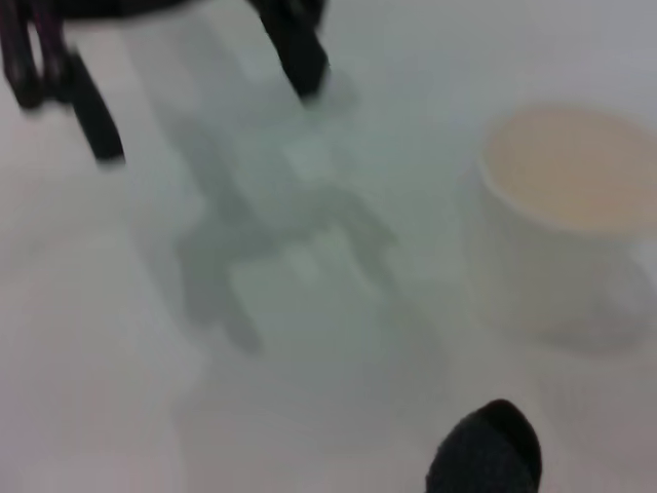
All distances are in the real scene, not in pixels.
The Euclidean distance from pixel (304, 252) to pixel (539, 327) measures 11.6 cm.
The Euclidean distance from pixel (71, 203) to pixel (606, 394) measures 27.4 cm.
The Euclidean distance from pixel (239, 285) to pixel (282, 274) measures 2.1 cm.
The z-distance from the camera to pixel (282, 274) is 30.0 cm.
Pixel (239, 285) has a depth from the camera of 29.6 cm.
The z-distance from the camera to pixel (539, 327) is 28.1 cm.
